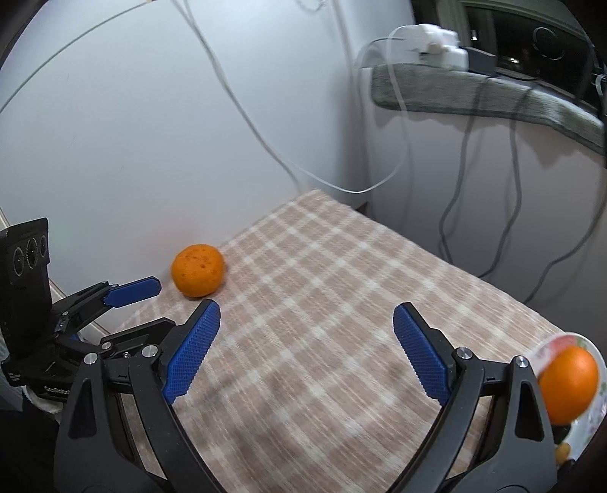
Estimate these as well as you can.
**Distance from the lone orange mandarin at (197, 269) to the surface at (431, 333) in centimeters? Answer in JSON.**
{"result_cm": 25}

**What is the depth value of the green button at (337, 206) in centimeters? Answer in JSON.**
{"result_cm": null}

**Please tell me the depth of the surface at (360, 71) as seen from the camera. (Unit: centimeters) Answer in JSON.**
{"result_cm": 34}

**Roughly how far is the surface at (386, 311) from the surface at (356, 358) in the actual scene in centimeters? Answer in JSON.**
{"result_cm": 6}

